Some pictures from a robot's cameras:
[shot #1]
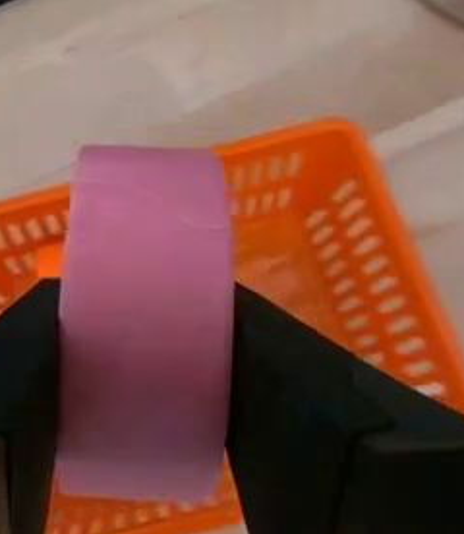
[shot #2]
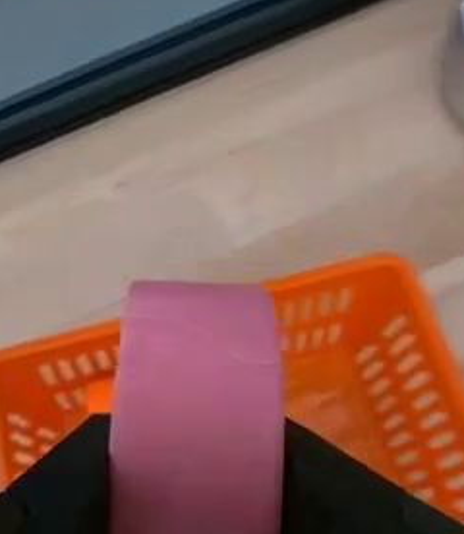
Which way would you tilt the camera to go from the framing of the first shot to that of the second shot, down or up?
up

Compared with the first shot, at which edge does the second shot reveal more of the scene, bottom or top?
top

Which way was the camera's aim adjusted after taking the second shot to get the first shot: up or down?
down

